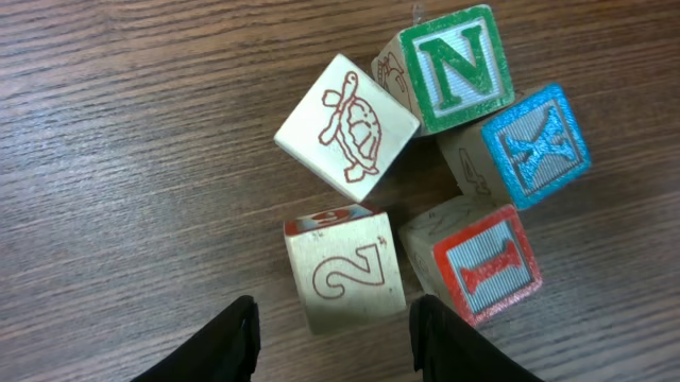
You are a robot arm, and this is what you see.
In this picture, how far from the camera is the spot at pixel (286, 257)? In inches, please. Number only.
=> 4.9
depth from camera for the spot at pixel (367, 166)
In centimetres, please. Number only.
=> 9.6
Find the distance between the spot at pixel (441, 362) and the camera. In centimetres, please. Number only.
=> 7.6
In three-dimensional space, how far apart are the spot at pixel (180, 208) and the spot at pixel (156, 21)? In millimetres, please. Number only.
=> 62
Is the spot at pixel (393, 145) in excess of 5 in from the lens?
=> no
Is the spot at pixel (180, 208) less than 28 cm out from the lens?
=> yes
